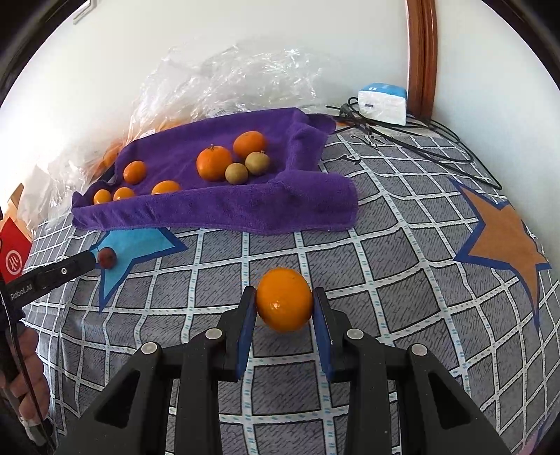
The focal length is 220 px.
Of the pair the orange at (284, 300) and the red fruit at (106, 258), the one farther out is the red fruit.
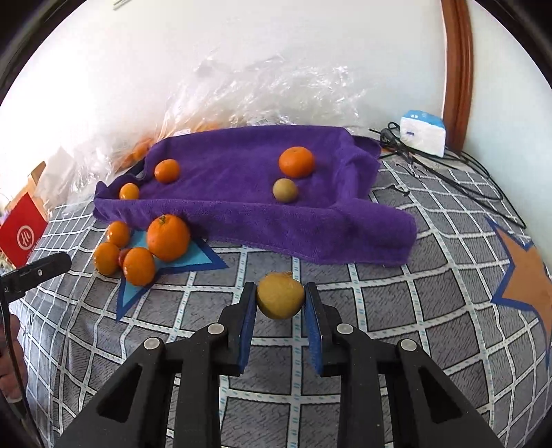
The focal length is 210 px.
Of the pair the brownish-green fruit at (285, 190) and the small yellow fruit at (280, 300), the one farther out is the brownish-green fruit.
